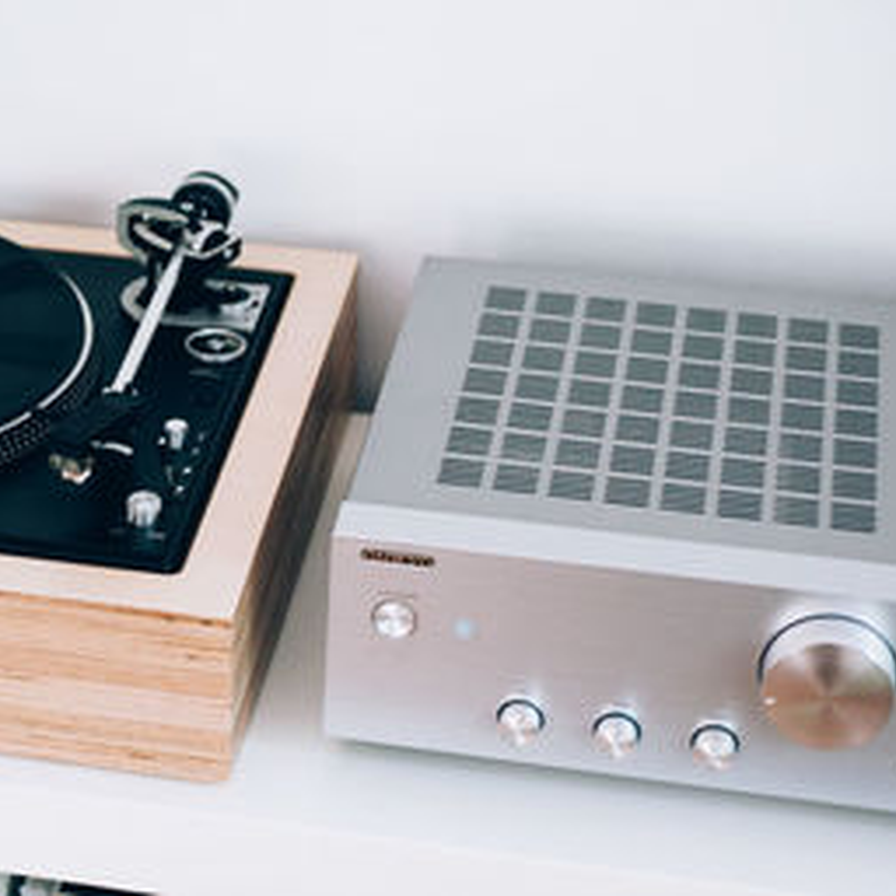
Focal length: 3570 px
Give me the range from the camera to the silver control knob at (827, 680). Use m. Approx. 1.582 m.
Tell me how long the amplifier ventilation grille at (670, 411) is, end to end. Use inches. Approx. 8.0 in.
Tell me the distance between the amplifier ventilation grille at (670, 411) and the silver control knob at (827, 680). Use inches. Approx. 7.9 in.
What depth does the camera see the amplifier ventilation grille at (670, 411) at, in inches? Approx. 68.4 in.
